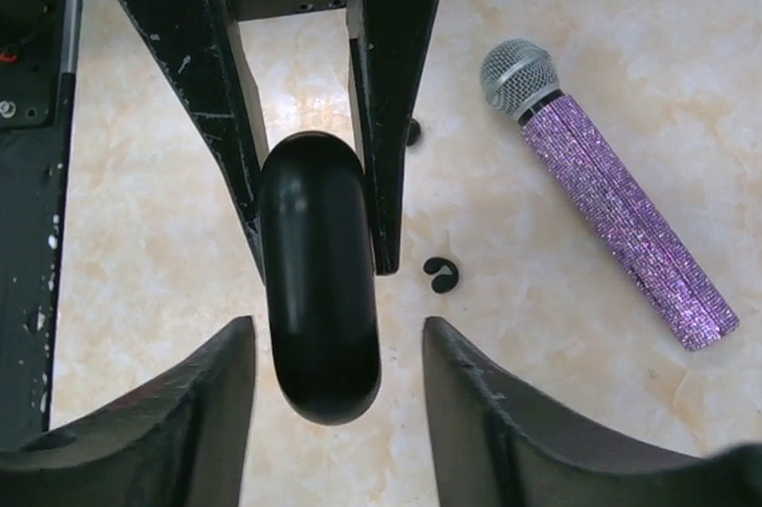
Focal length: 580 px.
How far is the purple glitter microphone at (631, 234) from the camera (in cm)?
37.0
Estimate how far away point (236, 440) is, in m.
0.117
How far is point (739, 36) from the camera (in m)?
0.412
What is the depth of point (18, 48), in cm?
48.4
